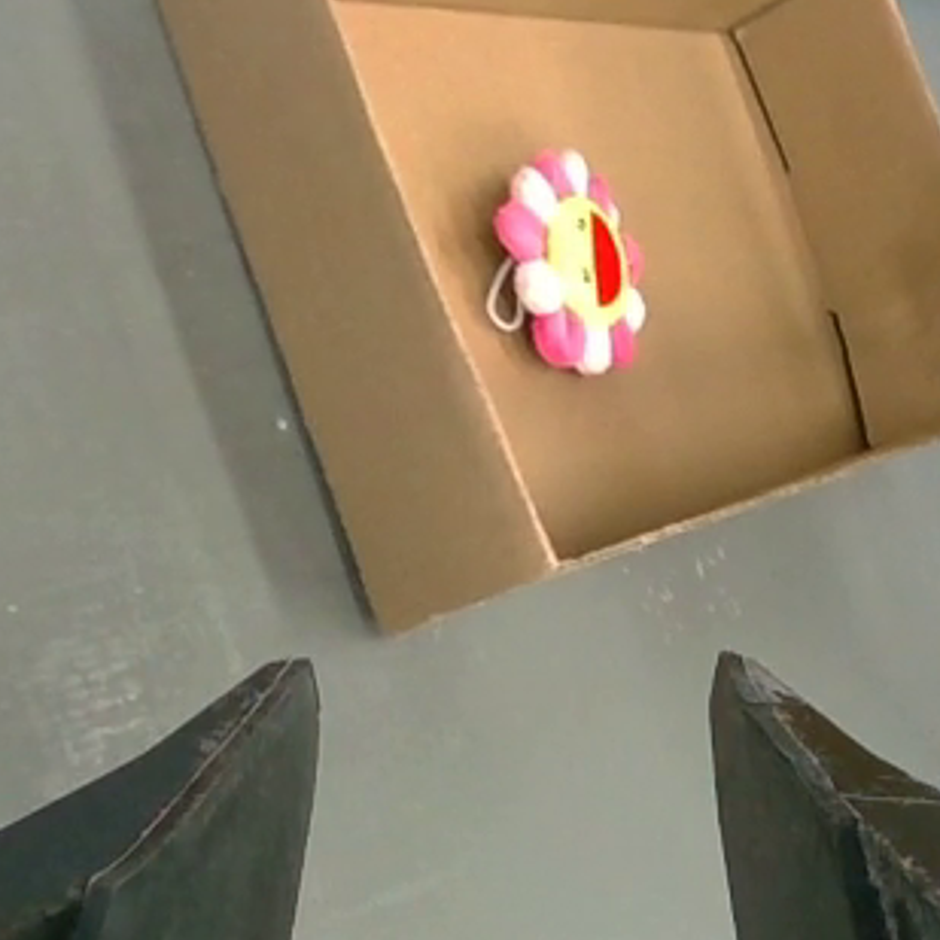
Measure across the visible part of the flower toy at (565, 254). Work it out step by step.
True span ≈ 6.7 cm
Opposite edges: (565, 150), (565, 369)
Apparent span = 369 − 150 = 219 px
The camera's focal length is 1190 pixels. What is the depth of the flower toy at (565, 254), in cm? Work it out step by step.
Depth = focal length × true span ÷ apparent span = 1190 × 6.7 ÷ 219 = 36.4 cm
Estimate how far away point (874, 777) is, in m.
0.102
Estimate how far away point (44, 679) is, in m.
0.249
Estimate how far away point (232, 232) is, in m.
0.303
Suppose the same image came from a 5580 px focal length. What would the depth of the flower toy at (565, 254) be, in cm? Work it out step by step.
Depth = focal length × true span ÷ apparent span = 5580 × 6.7 ÷ 219 = 170.7 cm
